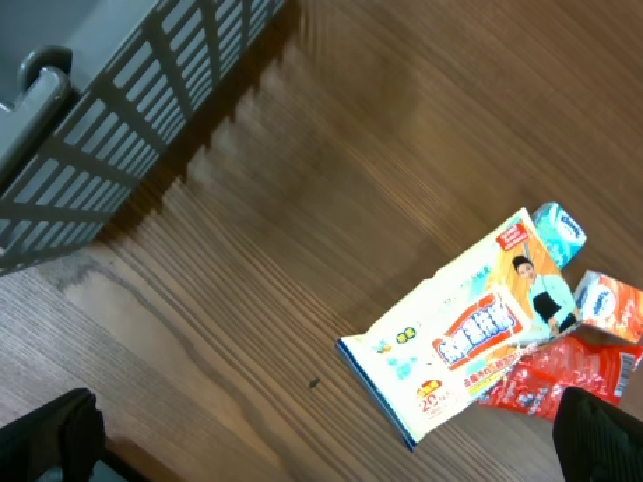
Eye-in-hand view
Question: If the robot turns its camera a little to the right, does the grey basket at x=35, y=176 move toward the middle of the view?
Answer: No.

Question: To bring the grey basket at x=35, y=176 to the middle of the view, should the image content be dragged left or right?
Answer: Right.

